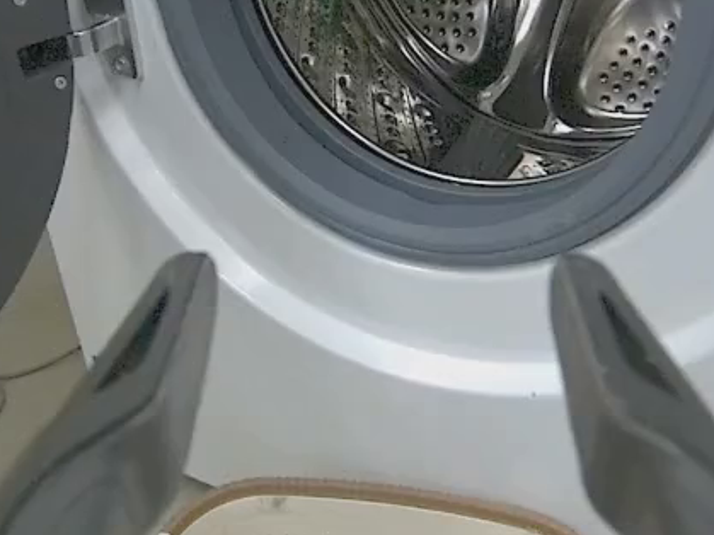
Need depth of the door near (14, 188) from the camera. Measure in centimeters. No need to be exact. Tell me briefly.
Answer:
The door near (14, 188) sits about 51 centimetres away.
Is pixel (403, 348) farther from the camera than pixel (530, 234)?
Answer:
yes
Next: pixel (549, 503) or pixel (592, 132), which is closer to the camera? Tell me briefly.
Answer:
It's pixel (549, 503).
Pixel (11, 29) or pixel (275, 271): which one is farther away from the camera? Tell me briefly.
Answer:
It would be pixel (275, 271).
Tell me how far into the scene pixel (14, 203) sits, measured from the camera. Measure in centimeters. No need to be exact. Tell me briefly.
Answer:
Looks like 51 centimetres.
